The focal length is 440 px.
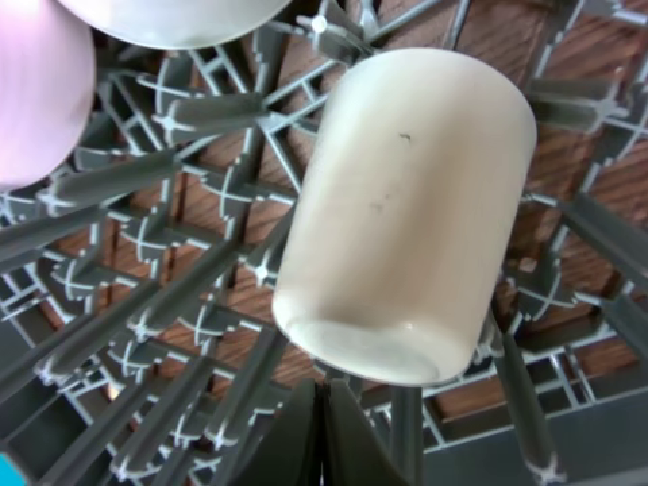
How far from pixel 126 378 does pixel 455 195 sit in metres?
0.24

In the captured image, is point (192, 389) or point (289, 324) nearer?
point (289, 324)

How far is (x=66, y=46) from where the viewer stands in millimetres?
159

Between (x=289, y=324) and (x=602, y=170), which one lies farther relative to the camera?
(x=602, y=170)

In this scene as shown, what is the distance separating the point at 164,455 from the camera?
28.1 centimetres

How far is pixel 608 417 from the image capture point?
0.21 metres

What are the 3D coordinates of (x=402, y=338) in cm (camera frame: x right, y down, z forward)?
(1.9, 2.3, 10.8)

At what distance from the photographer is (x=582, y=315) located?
21.0 cm

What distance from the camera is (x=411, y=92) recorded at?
0.12 metres

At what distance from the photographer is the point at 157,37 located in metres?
0.14

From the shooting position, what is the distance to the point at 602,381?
0.22 meters

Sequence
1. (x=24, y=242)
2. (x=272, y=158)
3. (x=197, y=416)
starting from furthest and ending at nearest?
1. (x=197, y=416)
2. (x=272, y=158)
3. (x=24, y=242)

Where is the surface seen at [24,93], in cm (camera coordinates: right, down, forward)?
(-10.2, -5.1, 14.7)

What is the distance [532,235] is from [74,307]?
25.8 cm

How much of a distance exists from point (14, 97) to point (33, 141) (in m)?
0.02

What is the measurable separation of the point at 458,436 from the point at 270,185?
0.549 feet

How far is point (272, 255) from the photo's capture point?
0.14 meters
